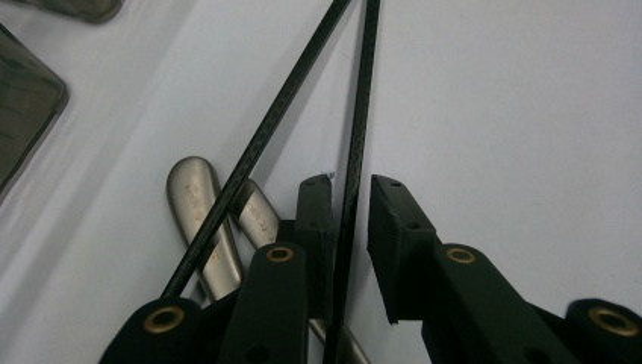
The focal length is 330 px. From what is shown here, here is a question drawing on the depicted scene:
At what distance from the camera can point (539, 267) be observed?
0.12m

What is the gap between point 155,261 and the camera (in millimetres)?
116

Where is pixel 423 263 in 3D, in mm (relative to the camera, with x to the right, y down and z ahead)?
(22, 18, 71)

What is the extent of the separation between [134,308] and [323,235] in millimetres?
80

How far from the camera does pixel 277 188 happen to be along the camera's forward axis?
12.5cm

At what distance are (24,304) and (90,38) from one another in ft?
0.36

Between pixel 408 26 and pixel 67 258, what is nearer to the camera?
pixel 67 258

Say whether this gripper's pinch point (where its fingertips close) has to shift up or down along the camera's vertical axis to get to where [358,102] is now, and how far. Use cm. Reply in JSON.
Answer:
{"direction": "up", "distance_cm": 4.0}

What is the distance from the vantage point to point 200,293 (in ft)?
0.36

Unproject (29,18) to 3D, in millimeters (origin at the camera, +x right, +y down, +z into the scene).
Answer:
(-131, -74, 147)

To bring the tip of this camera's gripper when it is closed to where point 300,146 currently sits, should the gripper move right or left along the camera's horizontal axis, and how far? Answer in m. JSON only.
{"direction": "left", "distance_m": 0.018}

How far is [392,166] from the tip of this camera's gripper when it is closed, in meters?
0.03

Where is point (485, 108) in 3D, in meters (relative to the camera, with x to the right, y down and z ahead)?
(0.069, -0.031, 0.137)

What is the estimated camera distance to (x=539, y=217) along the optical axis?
0.400ft

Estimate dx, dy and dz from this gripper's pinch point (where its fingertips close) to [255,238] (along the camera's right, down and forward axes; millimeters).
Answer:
(-33, 12, 1)

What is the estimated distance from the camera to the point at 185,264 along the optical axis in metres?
0.11

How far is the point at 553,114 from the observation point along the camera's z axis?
136 mm

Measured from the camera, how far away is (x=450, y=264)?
0.213ft

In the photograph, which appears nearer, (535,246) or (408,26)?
(535,246)

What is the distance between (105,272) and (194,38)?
103 millimetres

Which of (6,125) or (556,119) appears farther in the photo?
(556,119)

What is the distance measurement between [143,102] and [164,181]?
1.47 inches

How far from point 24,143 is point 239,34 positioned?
0.309ft

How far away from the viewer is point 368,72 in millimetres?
139

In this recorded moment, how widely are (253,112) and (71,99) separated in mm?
76
